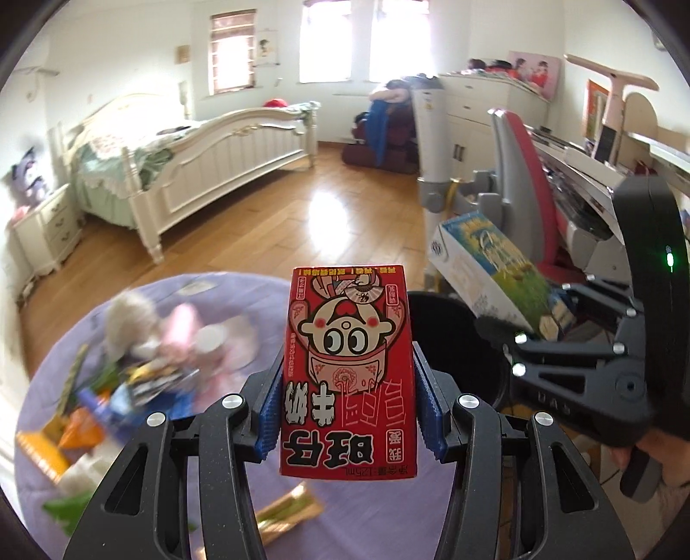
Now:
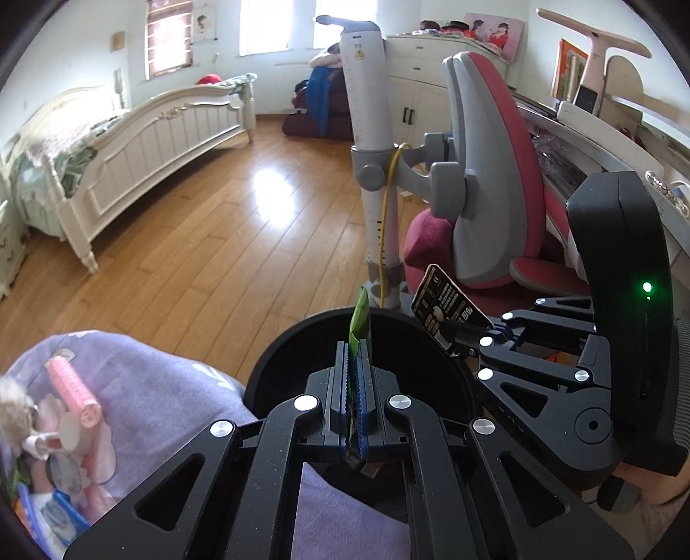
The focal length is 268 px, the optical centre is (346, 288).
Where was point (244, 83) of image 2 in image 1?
[308, 110]
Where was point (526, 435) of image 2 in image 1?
on the gripper
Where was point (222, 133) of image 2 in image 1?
[287, 155]
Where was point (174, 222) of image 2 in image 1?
[242, 230]
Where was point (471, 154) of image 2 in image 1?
[508, 188]
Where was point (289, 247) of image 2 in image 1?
[351, 263]
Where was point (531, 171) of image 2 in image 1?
[546, 199]
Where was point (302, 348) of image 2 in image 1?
hidden
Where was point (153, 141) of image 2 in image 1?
[226, 153]
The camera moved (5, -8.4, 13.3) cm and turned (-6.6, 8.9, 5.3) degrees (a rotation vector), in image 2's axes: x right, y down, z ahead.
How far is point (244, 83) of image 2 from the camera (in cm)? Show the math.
Same point in image 1: (308, 110)
Lens distortion: too large to triangulate
Depth ≈ 165.2 cm
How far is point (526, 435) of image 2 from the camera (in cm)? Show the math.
Same point in image 1: it moves with the camera, so can't triangulate
Depth ≈ 7.2 cm
